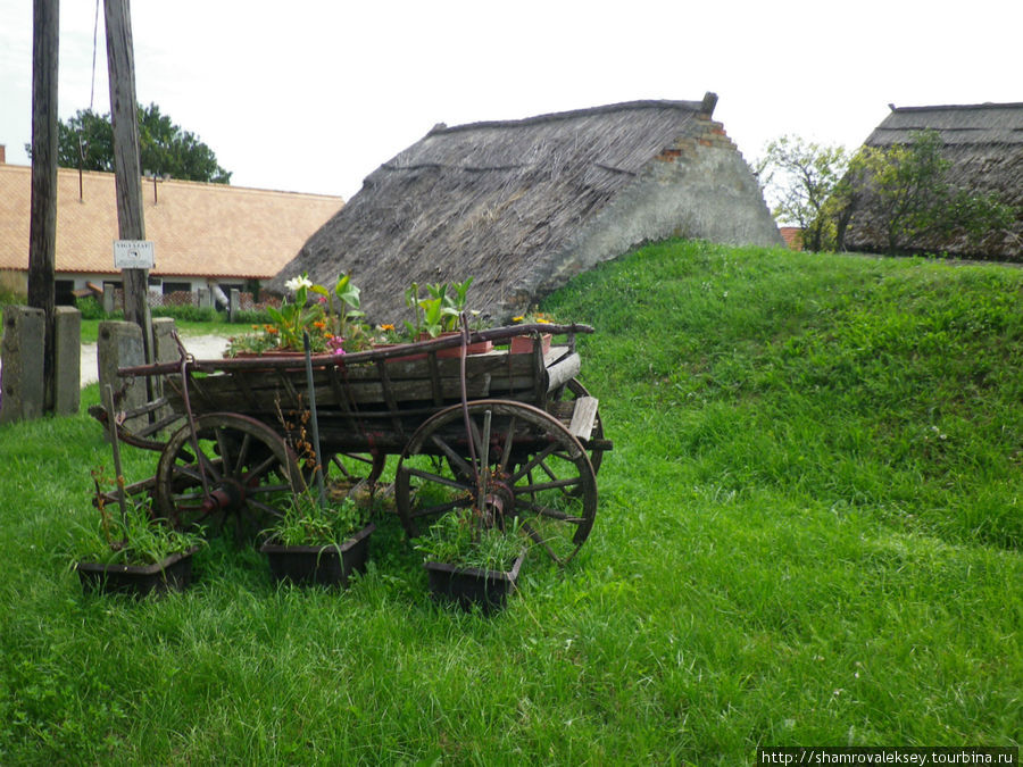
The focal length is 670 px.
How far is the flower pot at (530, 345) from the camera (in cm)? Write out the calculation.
Edge pixels: (509, 344), (551, 344)
True size ≈ 20.8 cm
Size in the image = 551 − 509 = 42 px
Depth = focal length × true size ÷ size in the image = 670 × 20.8 ÷ 42 = 331.8 cm
